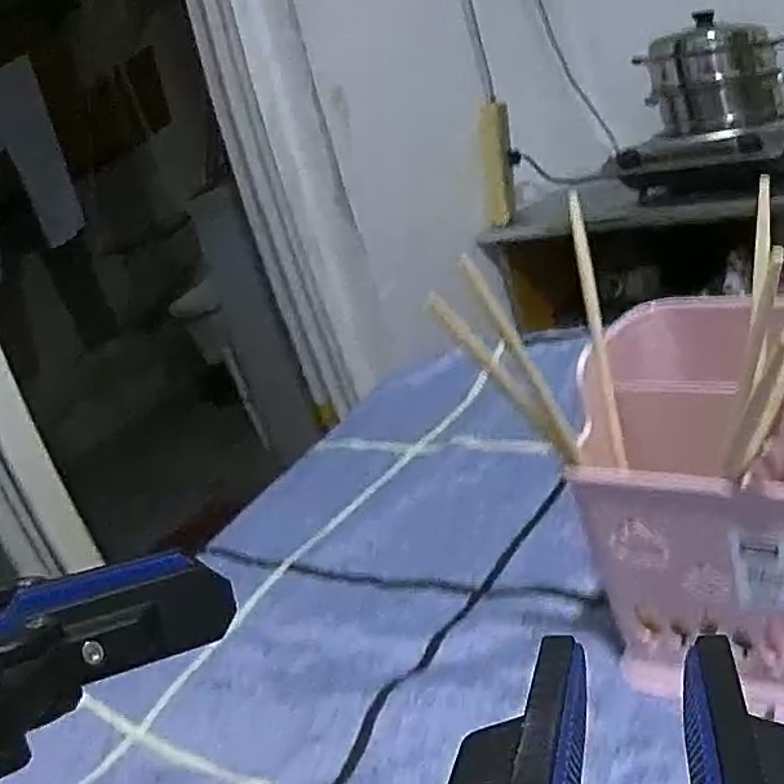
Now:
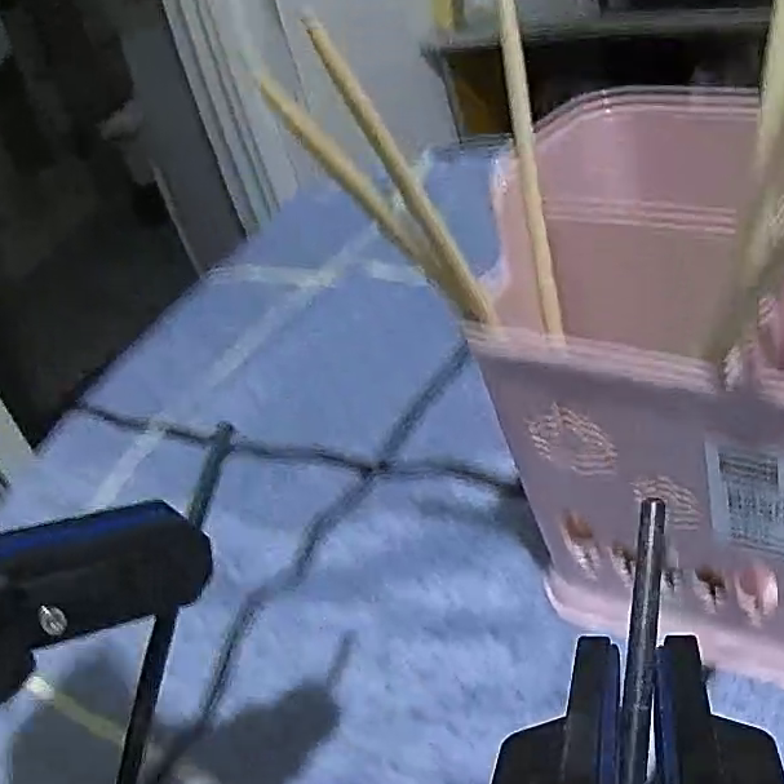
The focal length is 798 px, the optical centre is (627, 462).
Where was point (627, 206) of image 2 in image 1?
[670, 378]
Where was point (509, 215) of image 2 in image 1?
[588, 387]
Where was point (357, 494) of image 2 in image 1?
[466, 609]
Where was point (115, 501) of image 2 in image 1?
[251, 621]
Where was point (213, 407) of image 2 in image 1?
[333, 549]
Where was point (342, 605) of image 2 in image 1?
[458, 687]
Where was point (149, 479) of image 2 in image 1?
[278, 604]
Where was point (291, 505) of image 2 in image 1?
[410, 620]
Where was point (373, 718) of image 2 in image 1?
hidden
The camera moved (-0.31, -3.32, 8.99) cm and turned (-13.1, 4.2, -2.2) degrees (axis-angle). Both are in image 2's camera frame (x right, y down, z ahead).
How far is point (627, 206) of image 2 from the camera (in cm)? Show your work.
Match in image 1: (670, 378)
Lens distortion: too large to triangulate
Estimated depth ≈ 24.7 cm
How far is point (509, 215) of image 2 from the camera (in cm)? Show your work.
Match in image 1: (588, 387)
Lens distortion: too large to triangulate
Estimated depth ≈ 21.2 cm
